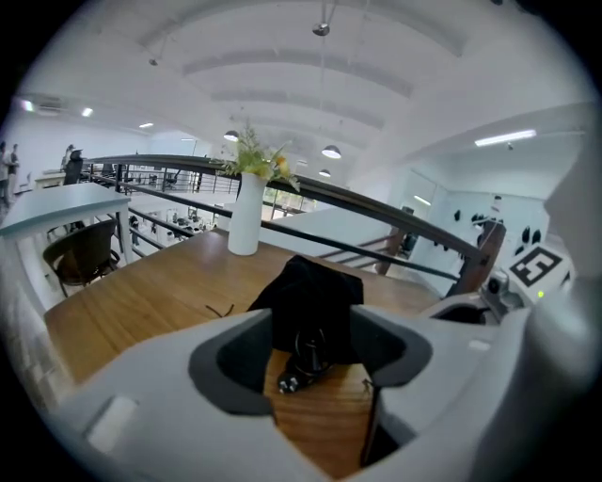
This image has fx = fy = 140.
- distance camera to the spot at (180, 265): 28.0cm
- viewer distance to the spot at (248, 192): 38.2cm
- the spot at (222, 303) depth from viewpoint: 23.5cm
- farther-by the spot at (255, 176) vs the spot at (199, 288): 12.5cm
- distance from camera to the spot at (198, 162): 57.1cm
- the spot at (321, 188) range from camera: 58.8cm
